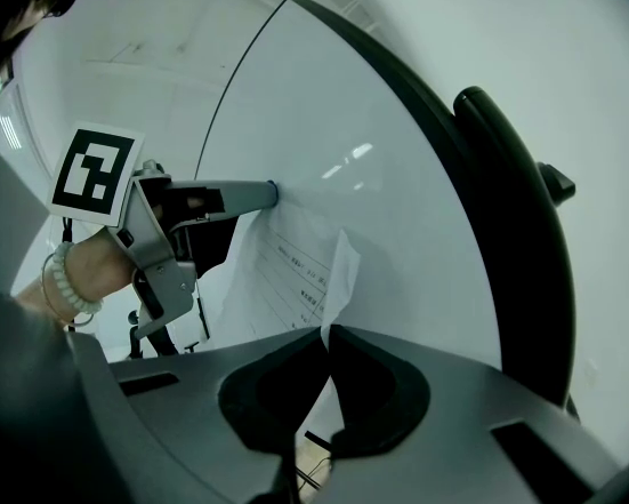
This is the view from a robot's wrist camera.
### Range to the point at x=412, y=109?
72 mm

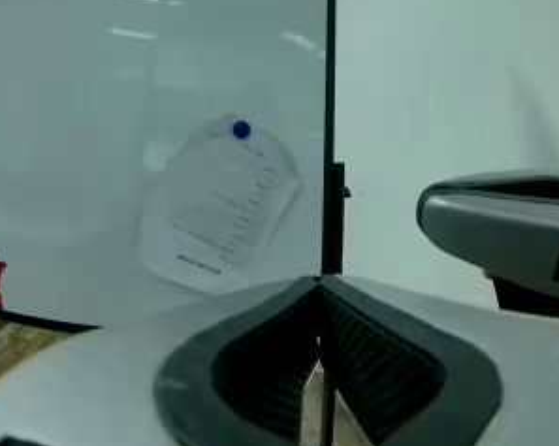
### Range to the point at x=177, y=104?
431 mm

